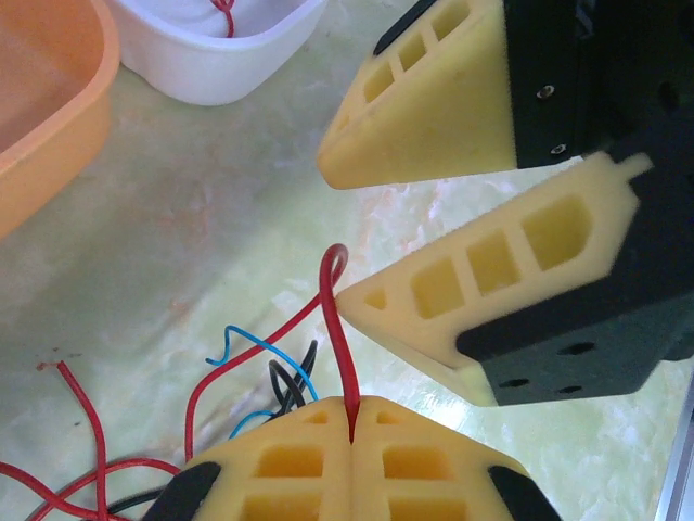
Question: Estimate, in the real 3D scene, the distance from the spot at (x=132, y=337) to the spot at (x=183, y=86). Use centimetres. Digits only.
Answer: 13.7

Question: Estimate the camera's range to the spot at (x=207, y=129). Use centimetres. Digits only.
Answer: 25.5

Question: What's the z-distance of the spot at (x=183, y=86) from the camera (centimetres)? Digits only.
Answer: 23.3

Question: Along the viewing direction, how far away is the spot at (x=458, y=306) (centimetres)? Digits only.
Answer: 7.6

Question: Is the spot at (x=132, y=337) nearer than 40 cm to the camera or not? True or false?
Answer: True

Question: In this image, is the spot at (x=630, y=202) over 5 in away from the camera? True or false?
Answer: False

